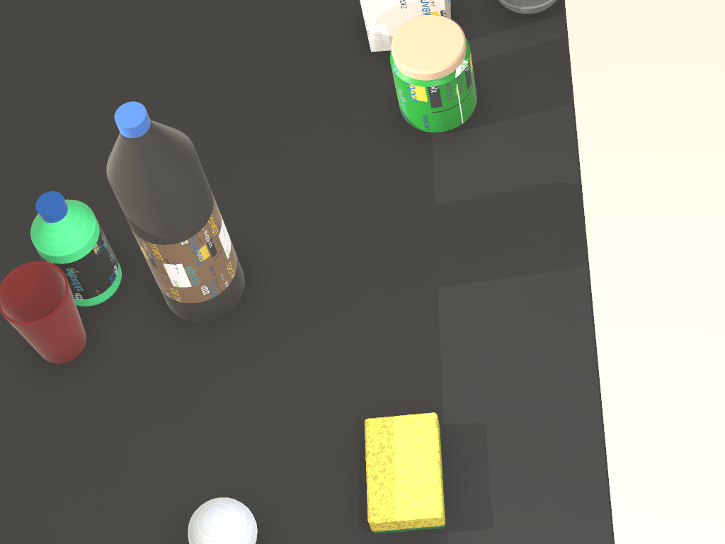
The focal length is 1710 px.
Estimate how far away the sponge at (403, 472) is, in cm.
168.1
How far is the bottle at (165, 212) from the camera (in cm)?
165.2
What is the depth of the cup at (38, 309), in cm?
189.1
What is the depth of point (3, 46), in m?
2.046
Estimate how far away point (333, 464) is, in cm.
170.2
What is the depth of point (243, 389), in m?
1.760
